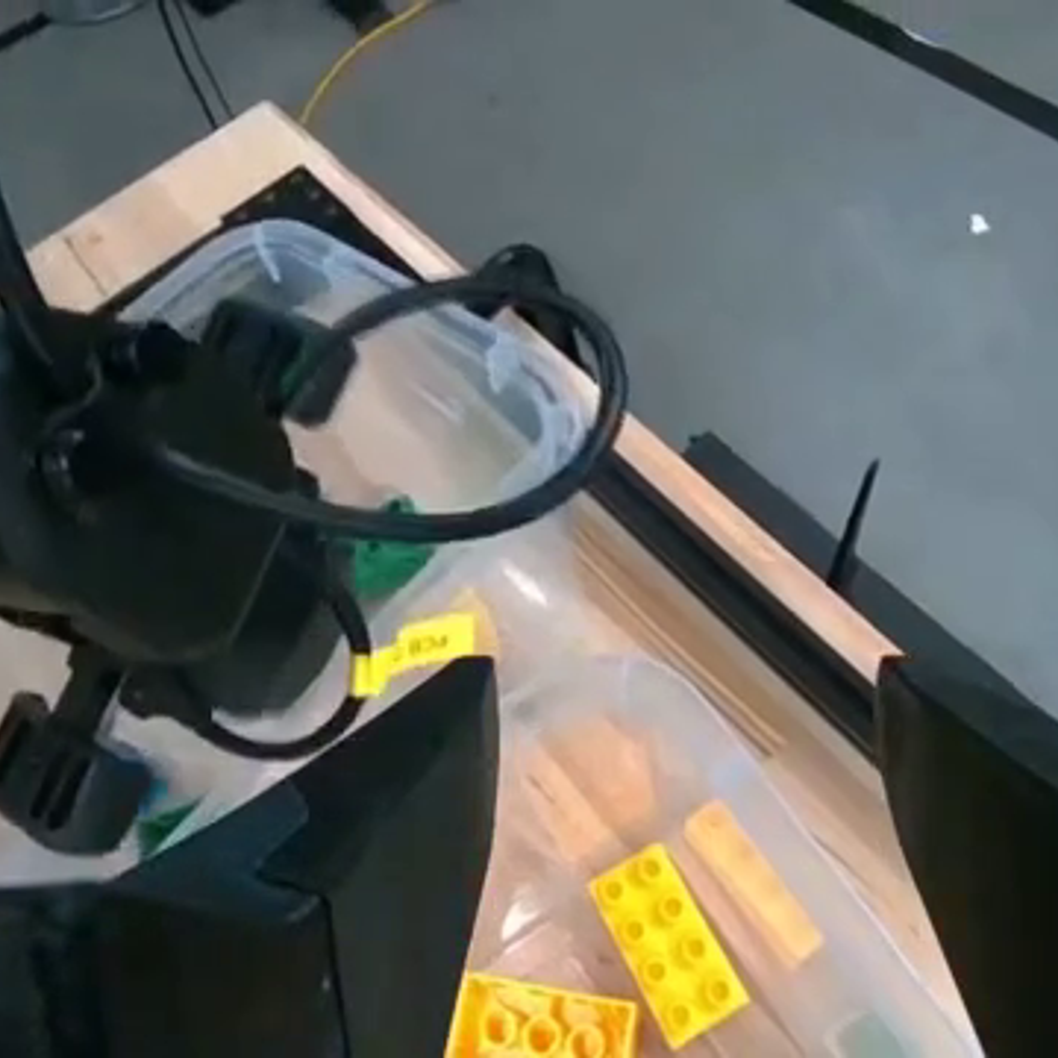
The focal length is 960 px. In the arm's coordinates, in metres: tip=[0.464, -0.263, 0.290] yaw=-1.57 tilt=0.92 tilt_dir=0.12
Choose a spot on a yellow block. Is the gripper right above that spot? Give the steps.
Yellow block: at (686, 974)
Going straight down, the gripper lands at: (759, 981)
Gap right in the image ≈ -0.027 m
Gap up in the image ≈ 0.002 m
Image right, in the arm's axes = (cos(yaw), sin(yaw)) = (cos(-1.57), sin(-1.57)) = (0.001, -1.000)
Image up, in the arm's axes = (-sin(yaw), cos(yaw)) = (1.000, 0.001)
Move = gap right × image right + gap up × image up = -0.027 × (0.001, -1.000) + 0.002 × (1.000, 0.001) = (0.002, 0.027) m
Target = tip + move = (0.464, -0.263) + (0.002, 0.027) = (0.466, -0.236) m
Length of the move = √(0.002² + 0.027²) = 0.027 m
Lined up (within 0.02 m)? 0.027 ≥ 0.02, so no
